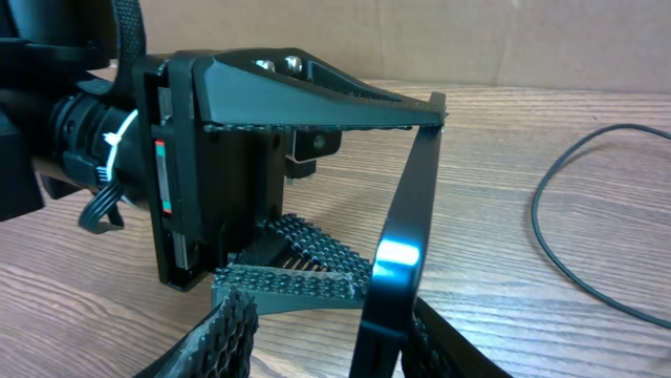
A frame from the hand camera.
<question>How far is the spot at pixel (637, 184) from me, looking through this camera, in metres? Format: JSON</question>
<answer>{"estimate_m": 0.325}</answer>
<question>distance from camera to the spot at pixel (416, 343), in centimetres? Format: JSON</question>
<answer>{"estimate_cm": 7.9}</answer>
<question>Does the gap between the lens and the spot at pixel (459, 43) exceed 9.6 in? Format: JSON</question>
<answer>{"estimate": true}</answer>
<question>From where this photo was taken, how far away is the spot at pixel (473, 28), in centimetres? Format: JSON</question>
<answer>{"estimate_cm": 38.2}</answer>
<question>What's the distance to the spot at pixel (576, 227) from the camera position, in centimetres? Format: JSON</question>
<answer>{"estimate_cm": 31.6}</answer>
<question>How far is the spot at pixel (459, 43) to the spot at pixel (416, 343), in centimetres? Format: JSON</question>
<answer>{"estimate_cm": 40.7}</answer>
